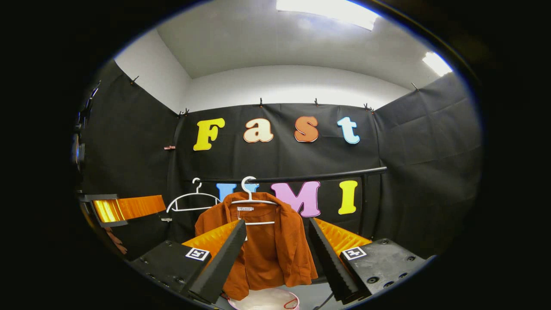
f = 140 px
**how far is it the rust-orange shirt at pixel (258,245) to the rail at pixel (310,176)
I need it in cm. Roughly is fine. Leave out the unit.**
37

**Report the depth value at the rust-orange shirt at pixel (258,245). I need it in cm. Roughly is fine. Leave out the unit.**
43

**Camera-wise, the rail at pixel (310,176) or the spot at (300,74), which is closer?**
rail at pixel (310,176)

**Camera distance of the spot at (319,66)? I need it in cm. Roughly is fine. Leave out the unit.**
180

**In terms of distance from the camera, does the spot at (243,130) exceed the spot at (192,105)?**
No

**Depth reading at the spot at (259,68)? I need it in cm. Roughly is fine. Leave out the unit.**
175

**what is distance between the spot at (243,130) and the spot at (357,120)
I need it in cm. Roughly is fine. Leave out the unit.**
105

